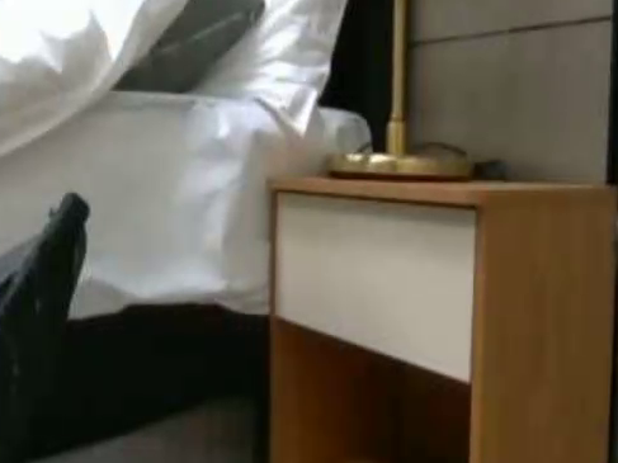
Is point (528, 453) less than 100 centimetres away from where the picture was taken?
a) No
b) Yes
b
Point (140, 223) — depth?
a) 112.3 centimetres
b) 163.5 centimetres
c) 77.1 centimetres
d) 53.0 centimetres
c
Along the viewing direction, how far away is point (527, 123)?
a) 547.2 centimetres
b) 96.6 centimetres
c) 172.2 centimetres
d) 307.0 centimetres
b
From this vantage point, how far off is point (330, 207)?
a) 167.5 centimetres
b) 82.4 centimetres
b
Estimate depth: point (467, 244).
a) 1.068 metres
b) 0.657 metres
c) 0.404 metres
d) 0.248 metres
b
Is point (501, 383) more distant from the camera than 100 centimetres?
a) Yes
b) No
b
